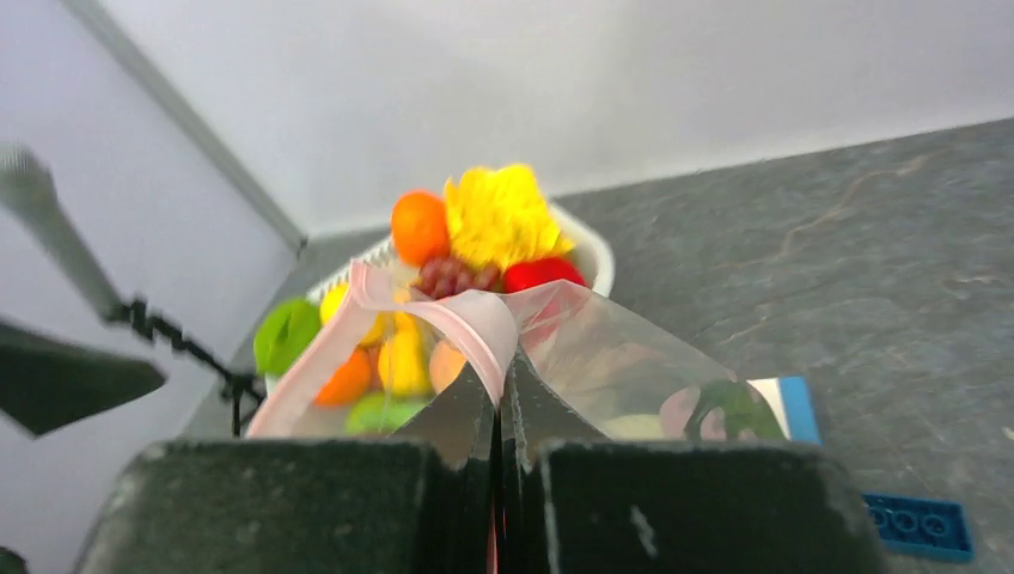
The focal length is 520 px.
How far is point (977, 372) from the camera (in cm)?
40.0
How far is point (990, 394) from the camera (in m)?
0.39
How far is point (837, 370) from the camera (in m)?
0.45
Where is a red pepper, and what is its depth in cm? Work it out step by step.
Location: (554, 268)
Opposite edges: (502, 277), (577, 271)
Apparent span = √((577 − 502)² + (277 − 271)²) = 75 px
Actual span ≈ 6.8 cm
Depth = focal length × actual span ÷ apparent span = 520 × 6.8 ÷ 75 = 47.1 cm
